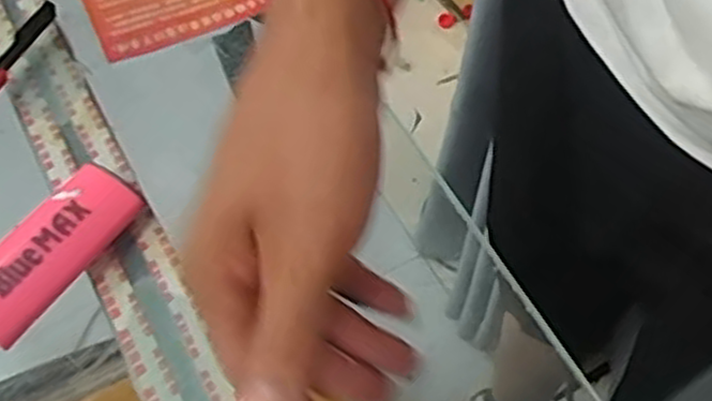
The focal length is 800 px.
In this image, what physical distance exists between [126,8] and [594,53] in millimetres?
273

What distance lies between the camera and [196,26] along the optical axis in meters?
0.450

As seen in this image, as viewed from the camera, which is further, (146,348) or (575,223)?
(575,223)

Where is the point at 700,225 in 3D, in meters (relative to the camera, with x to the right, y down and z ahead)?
(0.186, 0.014, 0.432)

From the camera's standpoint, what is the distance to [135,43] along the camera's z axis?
0.438m

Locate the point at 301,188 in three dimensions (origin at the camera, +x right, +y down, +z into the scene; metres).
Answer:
(-0.017, -0.004, 0.248)

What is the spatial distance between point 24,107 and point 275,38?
20.0cm

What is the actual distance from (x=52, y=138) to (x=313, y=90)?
0.669ft

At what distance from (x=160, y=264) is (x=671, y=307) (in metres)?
0.294

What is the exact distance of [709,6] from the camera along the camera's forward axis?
28.5 centimetres

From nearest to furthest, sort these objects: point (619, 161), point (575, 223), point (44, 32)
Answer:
point (44, 32), point (619, 161), point (575, 223)

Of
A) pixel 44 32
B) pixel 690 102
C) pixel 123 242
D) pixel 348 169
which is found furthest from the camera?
pixel 44 32

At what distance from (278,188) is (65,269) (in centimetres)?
15.2

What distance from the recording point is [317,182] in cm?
24.9

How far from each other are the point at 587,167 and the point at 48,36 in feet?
1.092

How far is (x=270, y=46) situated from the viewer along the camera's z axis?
0.276 m

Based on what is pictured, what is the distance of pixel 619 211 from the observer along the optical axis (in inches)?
19.67

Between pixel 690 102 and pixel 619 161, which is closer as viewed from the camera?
pixel 690 102

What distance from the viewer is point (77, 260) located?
35.6 cm

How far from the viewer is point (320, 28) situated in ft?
0.865

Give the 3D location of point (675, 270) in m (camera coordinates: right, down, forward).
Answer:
(0.188, 0.041, 0.469)

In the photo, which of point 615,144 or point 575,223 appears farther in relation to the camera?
point 575,223

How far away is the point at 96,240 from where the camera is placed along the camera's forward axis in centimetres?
36.0
